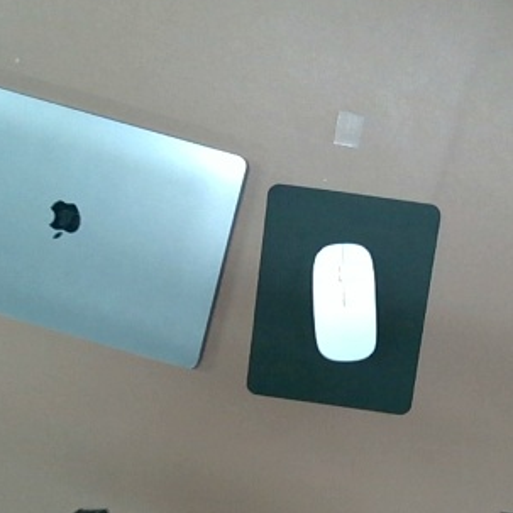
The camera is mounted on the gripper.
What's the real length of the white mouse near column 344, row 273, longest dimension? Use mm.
About 111 mm
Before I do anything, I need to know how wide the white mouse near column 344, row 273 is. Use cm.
About 6 cm
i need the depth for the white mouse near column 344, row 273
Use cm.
About 62 cm
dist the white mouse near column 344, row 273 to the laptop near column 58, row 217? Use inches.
About 11 in
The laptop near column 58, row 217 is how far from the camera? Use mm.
About 615 mm
